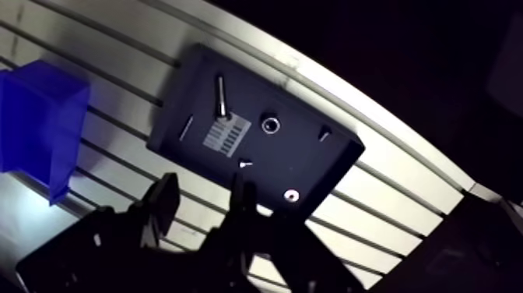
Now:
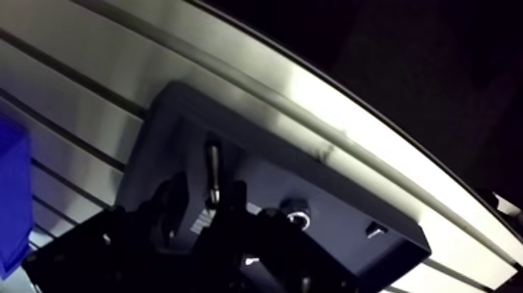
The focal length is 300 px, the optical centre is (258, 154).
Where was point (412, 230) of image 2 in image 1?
[348, 132]
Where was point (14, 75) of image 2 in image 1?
[84, 45]
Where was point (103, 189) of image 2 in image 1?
[143, 123]
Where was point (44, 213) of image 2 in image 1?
[88, 154]
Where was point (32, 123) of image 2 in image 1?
[93, 78]
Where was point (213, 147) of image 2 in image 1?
[220, 77]
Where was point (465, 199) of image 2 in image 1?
[388, 116]
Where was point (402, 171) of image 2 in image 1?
[335, 94]
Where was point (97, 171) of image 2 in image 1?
[140, 109]
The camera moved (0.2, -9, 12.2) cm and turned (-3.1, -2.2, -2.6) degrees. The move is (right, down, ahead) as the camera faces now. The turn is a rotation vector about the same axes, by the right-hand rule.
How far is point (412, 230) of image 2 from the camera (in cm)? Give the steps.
Match in image 1: (348, 132)
Lens distortion: too large to triangulate
Depth: about 18.9 cm
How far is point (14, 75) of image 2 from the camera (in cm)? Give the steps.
Match in image 1: (84, 45)
Lens distortion: too large to triangulate
Depth: about 16.5 cm
